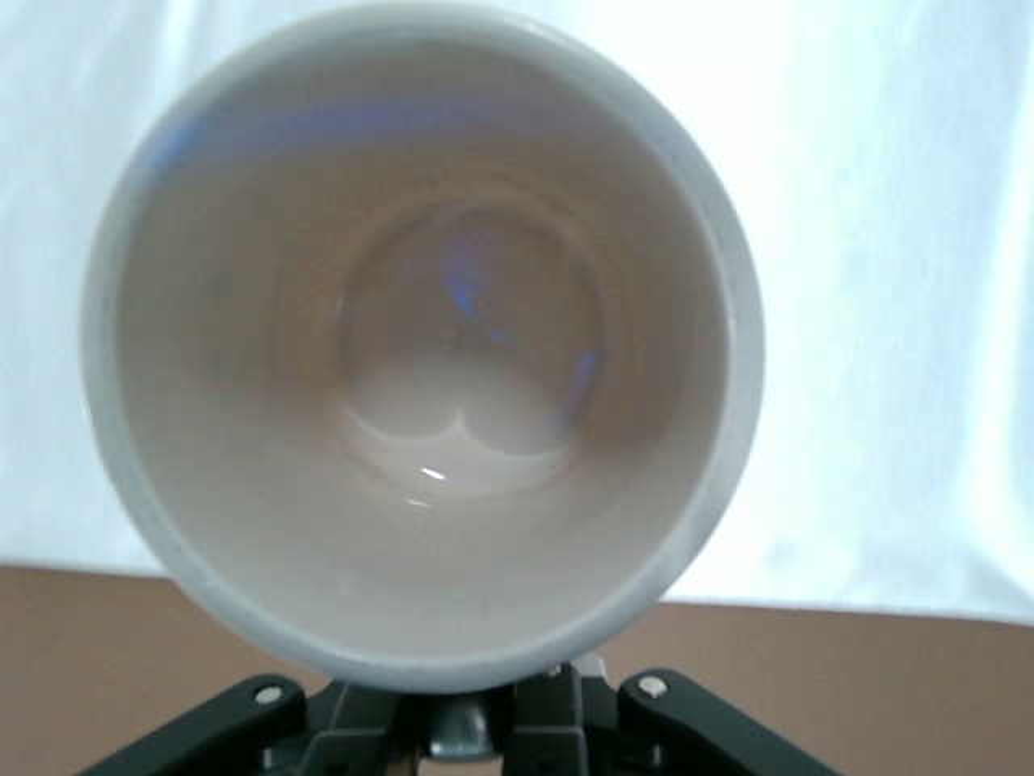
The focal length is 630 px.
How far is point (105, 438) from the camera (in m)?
0.09
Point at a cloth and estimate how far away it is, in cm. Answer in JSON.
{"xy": [863, 130], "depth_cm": 25.5}
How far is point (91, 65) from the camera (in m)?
0.27
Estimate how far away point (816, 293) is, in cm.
26.5
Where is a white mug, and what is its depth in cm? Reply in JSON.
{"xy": [422, 307], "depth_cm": 16.9}
